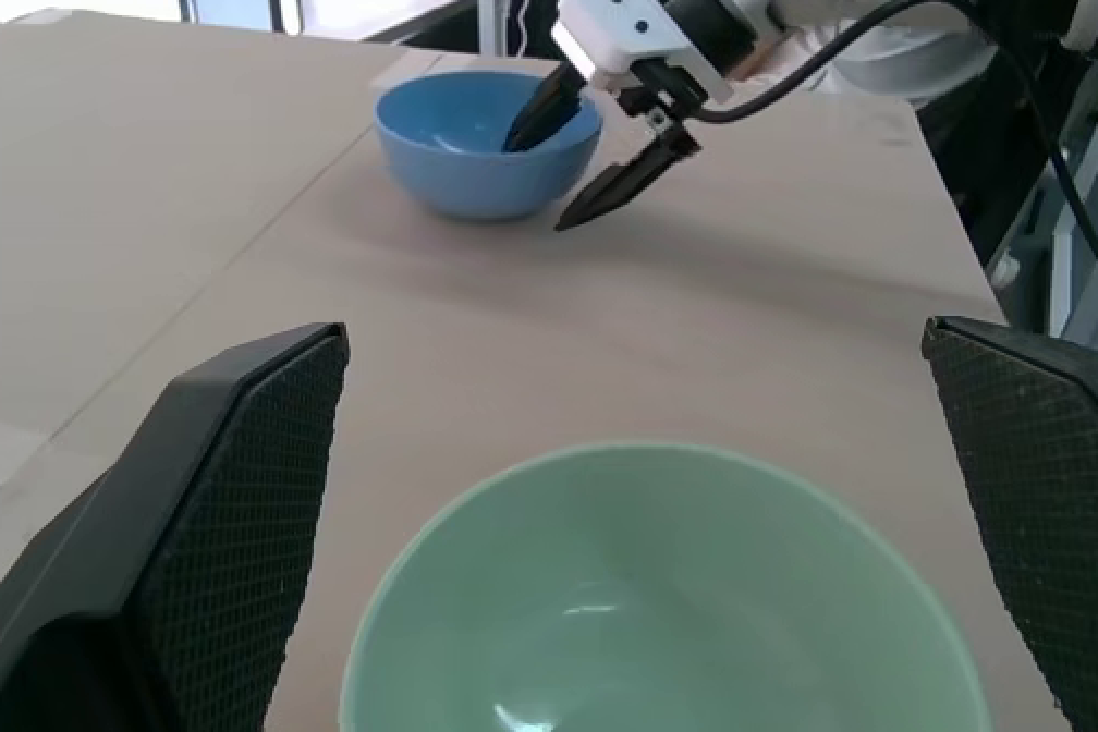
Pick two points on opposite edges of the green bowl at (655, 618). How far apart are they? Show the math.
Actual size ≈ 13.7 cm
Edge pixels: (364, 618), (948, 618)
Size in the image = 948 - 364 = 584 px
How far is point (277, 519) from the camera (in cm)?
7.8
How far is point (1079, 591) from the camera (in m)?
0.073
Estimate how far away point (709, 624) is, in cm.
25.1
